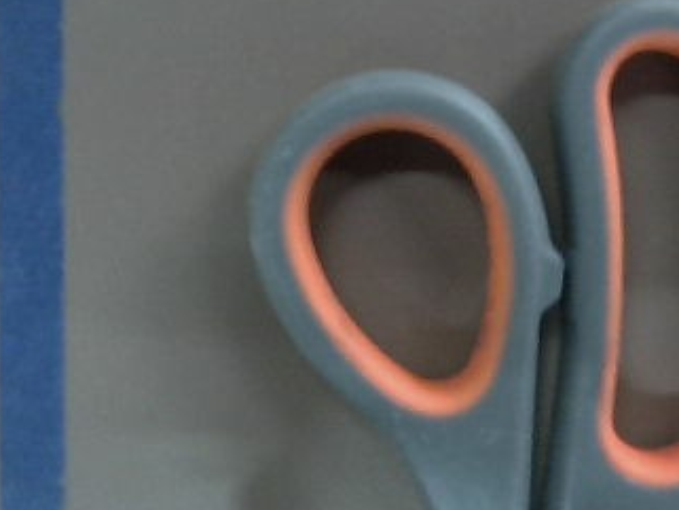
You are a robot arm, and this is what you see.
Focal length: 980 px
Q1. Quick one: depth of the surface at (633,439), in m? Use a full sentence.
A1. The camera is separated from the surface at (633,439) by 0.146 m.

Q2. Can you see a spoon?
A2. No.

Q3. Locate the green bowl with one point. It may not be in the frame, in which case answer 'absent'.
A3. absent

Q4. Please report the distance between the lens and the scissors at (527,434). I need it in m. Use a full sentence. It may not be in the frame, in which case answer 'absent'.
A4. The distance from the camera to the scissors at (527,434) is 0.140 m.

